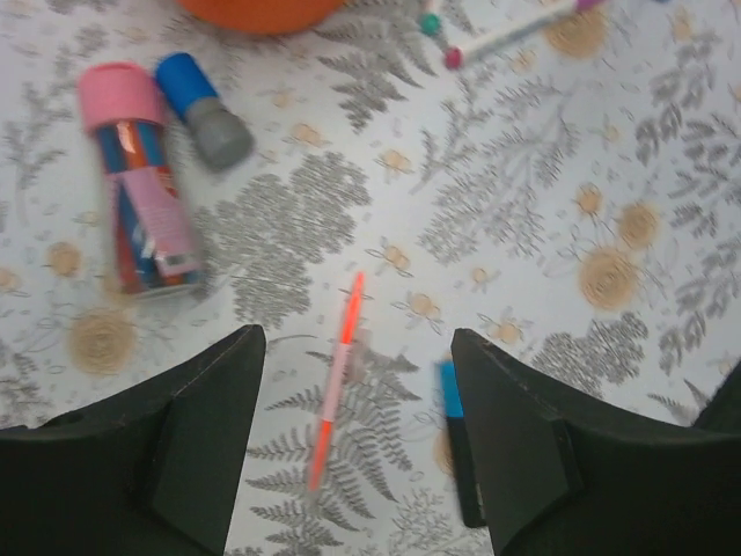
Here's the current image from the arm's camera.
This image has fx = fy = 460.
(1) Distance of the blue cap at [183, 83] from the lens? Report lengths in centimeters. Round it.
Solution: Relative to the camera, the blue cap at [183, 83] sits at a depth of 25cm.
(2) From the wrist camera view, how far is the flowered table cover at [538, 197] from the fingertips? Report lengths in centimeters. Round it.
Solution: The distance from the fingertips to the flowered table cover is 20cm.
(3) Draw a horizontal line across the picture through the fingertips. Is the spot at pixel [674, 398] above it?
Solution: No.
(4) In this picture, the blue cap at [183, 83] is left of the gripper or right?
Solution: Compared with the jaws, the blue cap at [183, 83] is off to the left.
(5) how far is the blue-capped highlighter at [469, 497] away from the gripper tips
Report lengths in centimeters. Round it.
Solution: From the fingertips, the distance to the blue-capped highlighter at [469, 497] comes to 19cm.
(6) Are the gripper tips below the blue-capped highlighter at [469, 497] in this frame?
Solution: No.
